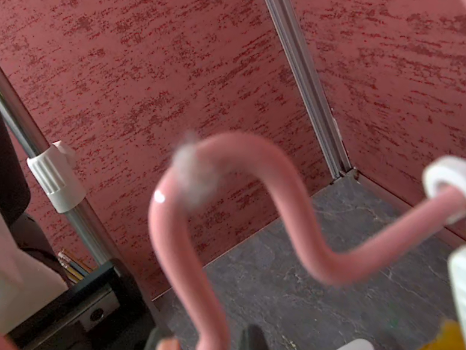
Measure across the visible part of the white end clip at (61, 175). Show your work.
Actual size ≈ 5.0 cm
Opposite edges: (46, 150), (78, 203)
Apparent size = √((78 − 46)² + (203 − 150)²) = 62 px
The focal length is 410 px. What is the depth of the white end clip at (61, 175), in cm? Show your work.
Distance from the camera = focal length × actual size / apparent size = 410 × 5.0 / 62 = 33.1 cm
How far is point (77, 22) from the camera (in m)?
0.691
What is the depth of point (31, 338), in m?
0.164
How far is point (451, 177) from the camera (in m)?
0.070
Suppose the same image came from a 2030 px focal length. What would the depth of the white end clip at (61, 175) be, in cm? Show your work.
Distance from the camera = focal length × actual size / apparent size = 2030 × 5.0 / 62 = 163.7 cm
